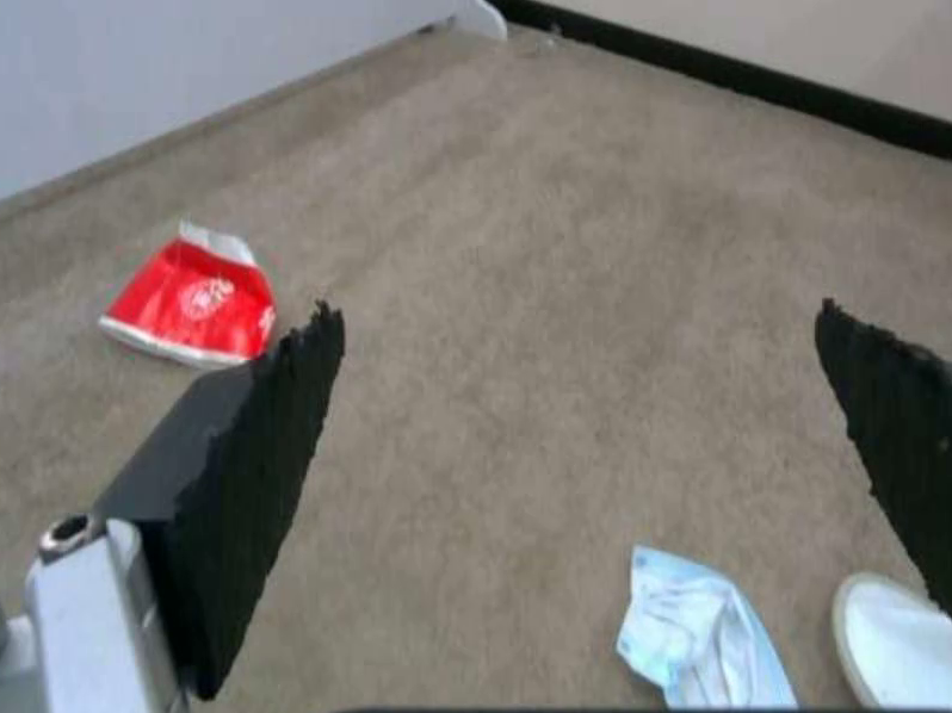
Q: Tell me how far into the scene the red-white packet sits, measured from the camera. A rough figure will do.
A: Around 59 centimeters.
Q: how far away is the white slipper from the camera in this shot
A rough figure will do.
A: Its depth is about 40 centimeters.
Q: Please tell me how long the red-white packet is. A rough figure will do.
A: It comes to about 15 centimeters.
